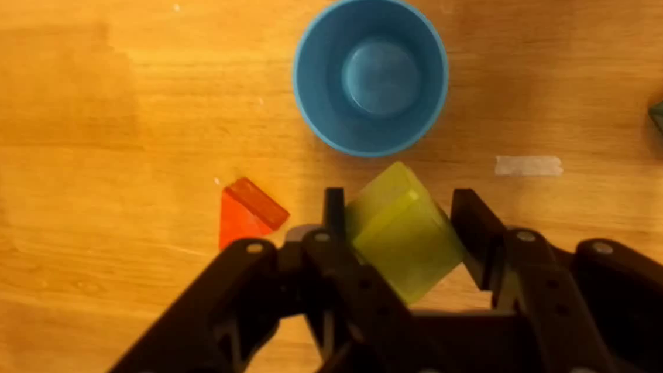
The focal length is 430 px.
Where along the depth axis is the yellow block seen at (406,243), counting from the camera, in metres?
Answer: The depth is 0.147 metres.
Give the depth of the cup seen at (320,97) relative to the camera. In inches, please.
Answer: The camera is 10.7 inches from the cup seen at (320,97).
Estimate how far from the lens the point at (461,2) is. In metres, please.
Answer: 0.284 metres from the camera.
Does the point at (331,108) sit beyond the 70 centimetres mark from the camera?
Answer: No.
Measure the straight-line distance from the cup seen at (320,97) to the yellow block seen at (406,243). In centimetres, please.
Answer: Somewhere around 14.9 centimetres.
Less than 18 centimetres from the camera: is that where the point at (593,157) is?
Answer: No.
